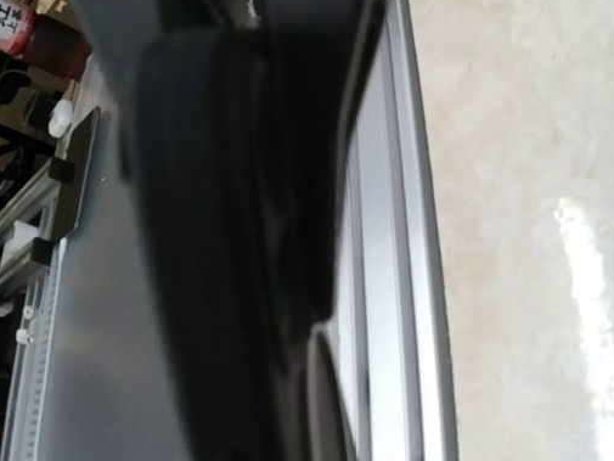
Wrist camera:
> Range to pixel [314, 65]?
Roughly 8.4cm from the viewpoint.
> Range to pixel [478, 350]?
Roughly 25.8cm from the viewpoint.
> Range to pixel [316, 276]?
Roughly 9.1cm from the viewpoint.
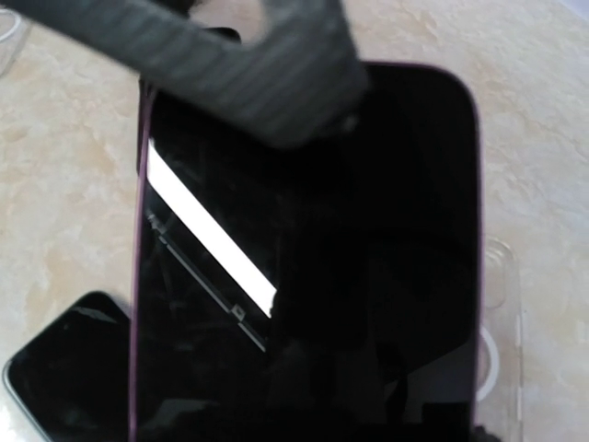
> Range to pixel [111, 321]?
Roughly 22.4cm from the viewpoint.
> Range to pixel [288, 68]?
Roughly 6.2cm from the viewpoint.
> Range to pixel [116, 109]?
Roughly 31.4cm from the viewpoint.
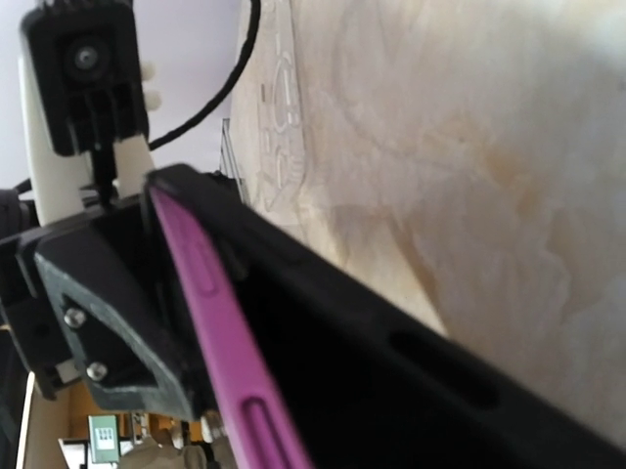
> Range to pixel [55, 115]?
Roughly 14.7cm from the viewpoint.
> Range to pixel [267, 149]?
Roughly 39.0cm from the viewpoint.
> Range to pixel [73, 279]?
Roughly 13.7cm from the viewpoint.
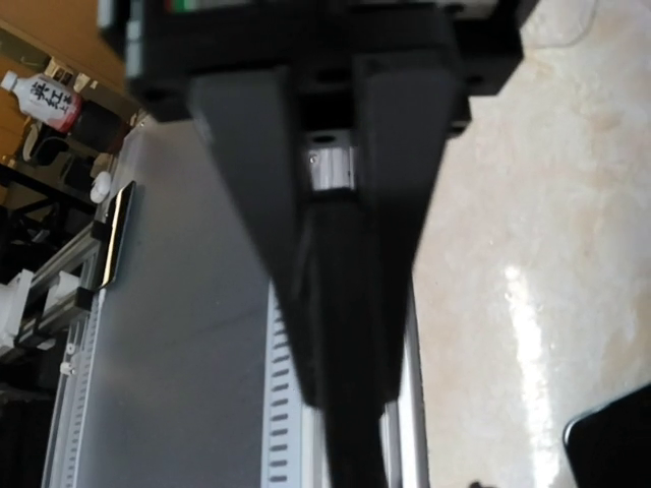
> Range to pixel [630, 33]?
Roughly 27.5cm from the viewpoint.
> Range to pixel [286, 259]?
Roughly 10.9cm from the viewpoint.
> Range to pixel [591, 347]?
Roughly 23.4cm from the viewpoint.
